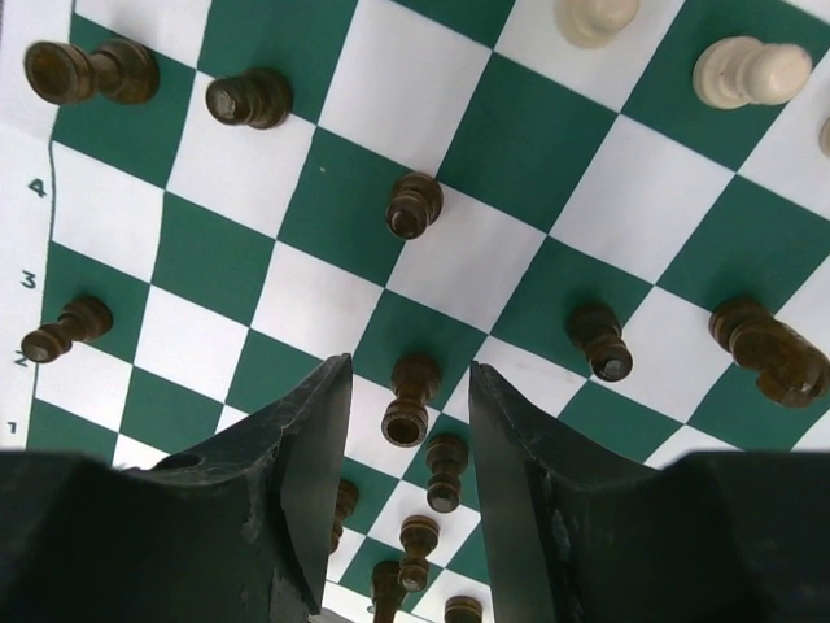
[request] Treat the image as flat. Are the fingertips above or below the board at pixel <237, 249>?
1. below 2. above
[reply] 1
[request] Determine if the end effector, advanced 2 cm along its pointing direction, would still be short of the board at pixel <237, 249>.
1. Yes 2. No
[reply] 1
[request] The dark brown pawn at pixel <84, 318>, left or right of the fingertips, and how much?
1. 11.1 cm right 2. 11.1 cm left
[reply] 2
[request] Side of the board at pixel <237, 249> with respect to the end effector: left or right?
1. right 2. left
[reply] 2
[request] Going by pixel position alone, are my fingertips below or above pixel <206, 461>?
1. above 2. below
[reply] 1
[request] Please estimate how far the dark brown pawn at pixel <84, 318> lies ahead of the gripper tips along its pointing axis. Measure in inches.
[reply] 1.0 in
